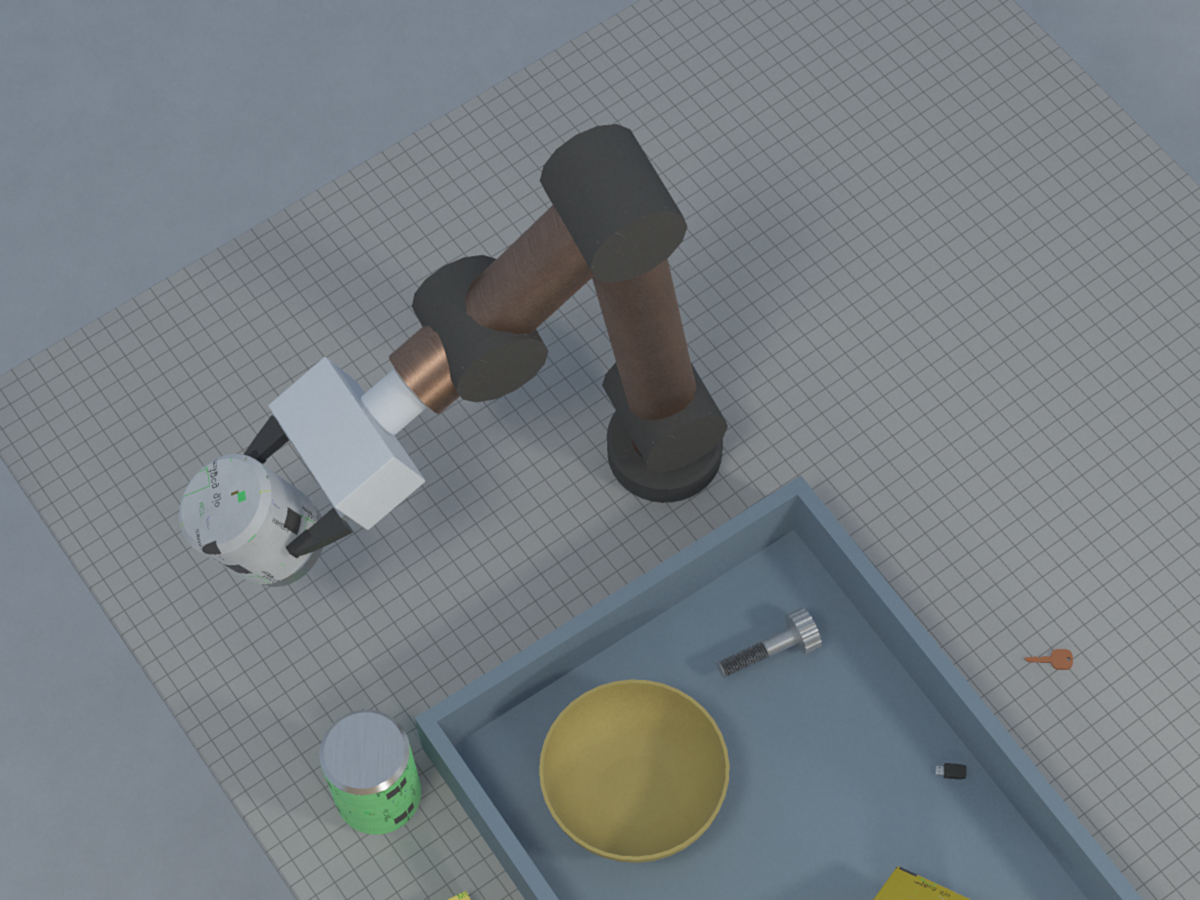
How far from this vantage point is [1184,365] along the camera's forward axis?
7.305ft

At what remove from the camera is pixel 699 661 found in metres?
2.100

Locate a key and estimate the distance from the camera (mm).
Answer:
(1055, 659), 2092 mm

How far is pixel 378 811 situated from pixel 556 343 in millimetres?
504

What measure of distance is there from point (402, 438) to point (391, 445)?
30.9 cm

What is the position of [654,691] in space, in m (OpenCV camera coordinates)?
(0.046, 0.205, 2.036)

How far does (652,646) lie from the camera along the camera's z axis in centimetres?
210.8

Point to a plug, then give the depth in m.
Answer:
(951, 771), 2.040 m

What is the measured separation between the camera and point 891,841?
2020 millimetres

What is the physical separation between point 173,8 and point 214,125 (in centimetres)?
20.8

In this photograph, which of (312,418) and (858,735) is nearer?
(312,418)

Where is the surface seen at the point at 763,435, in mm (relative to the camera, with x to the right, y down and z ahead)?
(151, -13, 2205)

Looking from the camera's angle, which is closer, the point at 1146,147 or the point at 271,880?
the point at 1146,147

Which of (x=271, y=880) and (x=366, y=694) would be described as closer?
(x=366, y=694)

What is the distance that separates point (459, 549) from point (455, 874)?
30.2 centimetres

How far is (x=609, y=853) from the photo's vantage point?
6.430 feet

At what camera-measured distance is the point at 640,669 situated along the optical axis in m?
2.098

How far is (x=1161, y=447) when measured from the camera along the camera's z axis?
2188 millimetres

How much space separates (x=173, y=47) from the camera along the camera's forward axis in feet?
10.681
